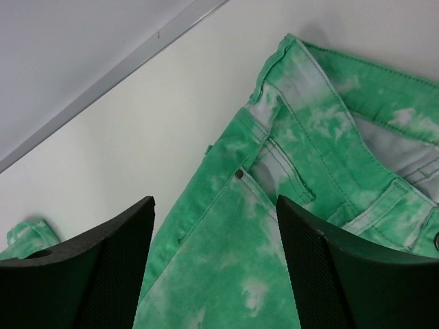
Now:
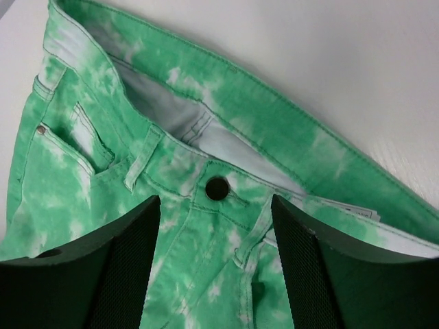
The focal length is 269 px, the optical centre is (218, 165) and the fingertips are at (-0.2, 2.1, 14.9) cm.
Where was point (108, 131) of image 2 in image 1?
[315, 171]
